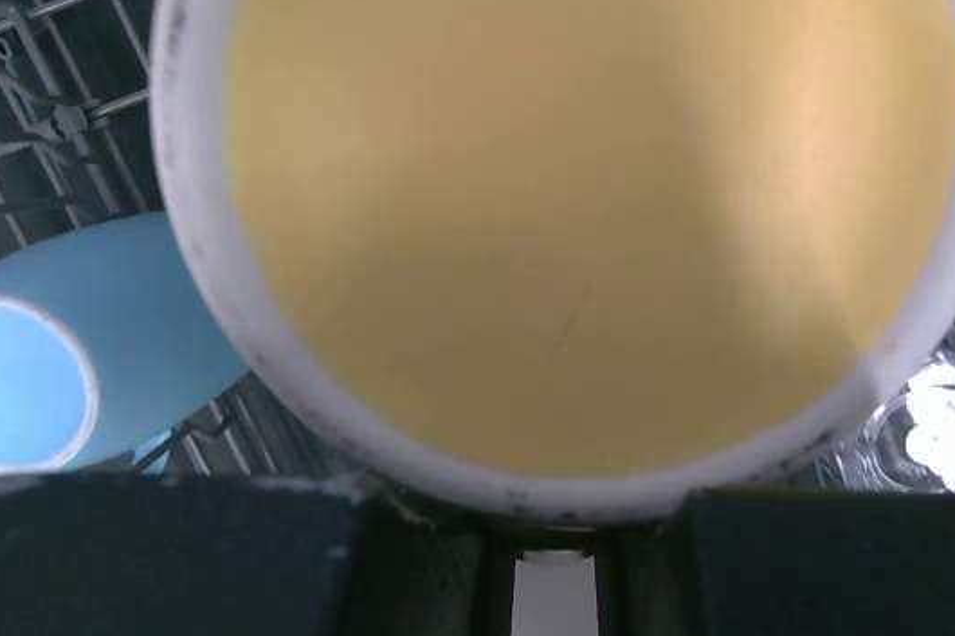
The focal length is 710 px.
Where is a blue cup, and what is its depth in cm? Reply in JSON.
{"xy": [109, 346], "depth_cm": 21.0}
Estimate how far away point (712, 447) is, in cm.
7.3
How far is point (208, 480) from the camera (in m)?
0.035
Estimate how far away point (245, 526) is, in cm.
3.3
